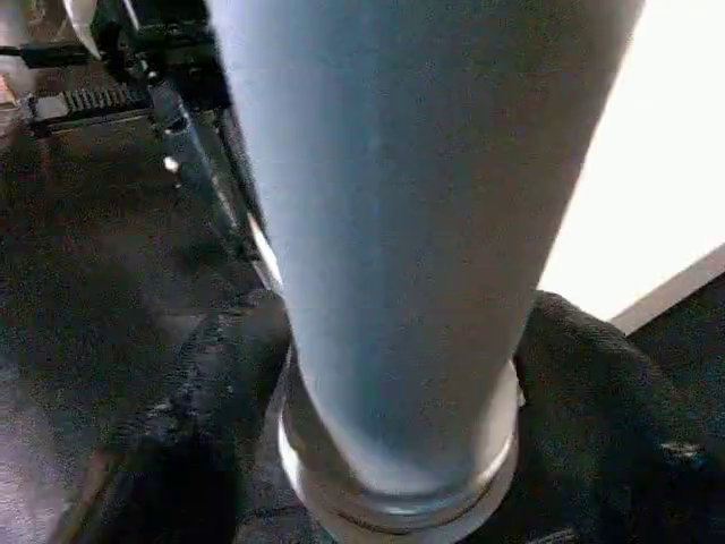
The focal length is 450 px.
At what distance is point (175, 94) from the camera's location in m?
0.154

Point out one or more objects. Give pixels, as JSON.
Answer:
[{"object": "leg", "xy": [397, 228]}]
